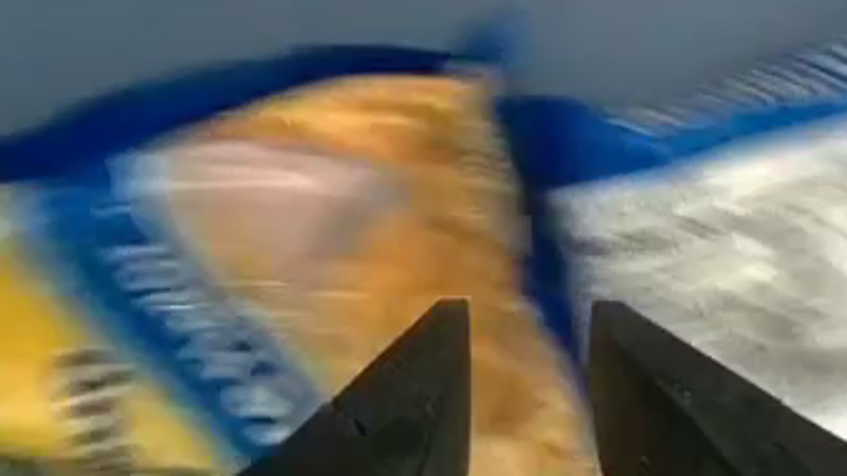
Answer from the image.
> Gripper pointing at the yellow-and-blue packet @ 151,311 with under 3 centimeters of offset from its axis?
No.
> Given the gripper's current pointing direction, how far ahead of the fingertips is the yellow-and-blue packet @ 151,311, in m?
0.007
